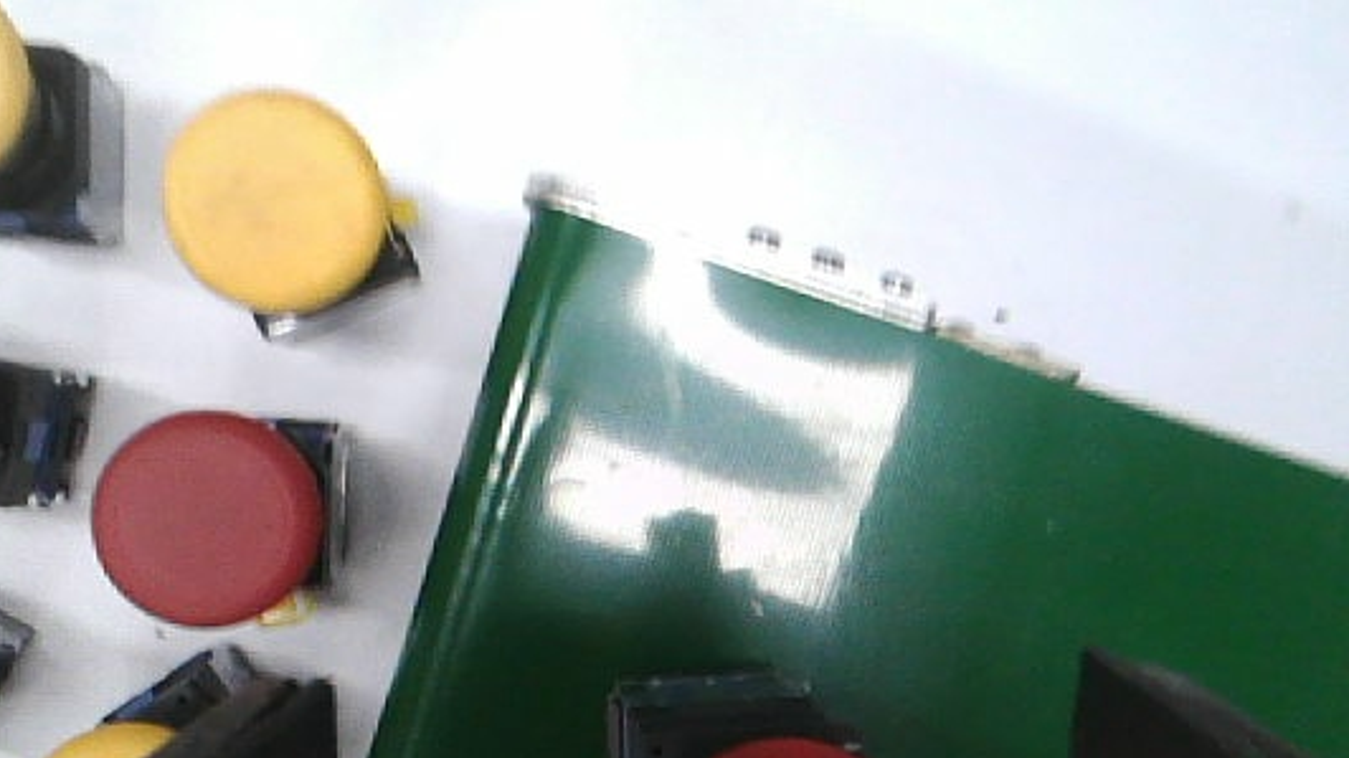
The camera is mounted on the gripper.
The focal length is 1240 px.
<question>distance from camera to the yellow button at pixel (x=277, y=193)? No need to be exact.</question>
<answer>Looks like 22 cm.</answer>
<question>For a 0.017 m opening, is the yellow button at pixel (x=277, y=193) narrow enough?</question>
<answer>No.</answer>
